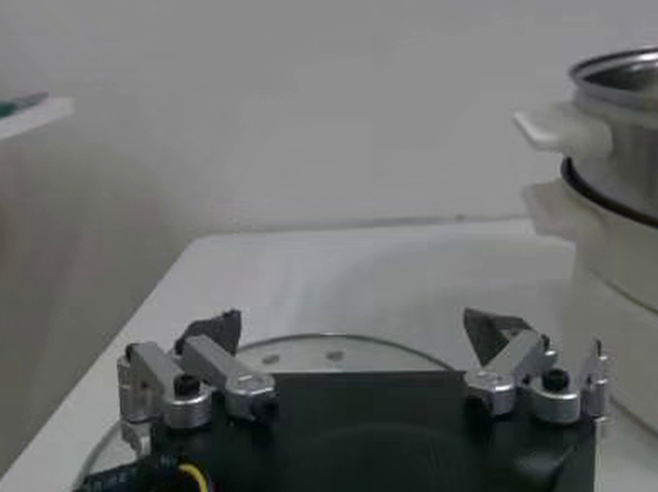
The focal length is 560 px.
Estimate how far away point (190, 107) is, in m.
0.711
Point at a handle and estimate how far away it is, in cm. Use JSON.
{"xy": [559, 129], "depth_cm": 34.7}
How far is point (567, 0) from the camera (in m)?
0.616
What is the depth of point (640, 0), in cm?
60.7
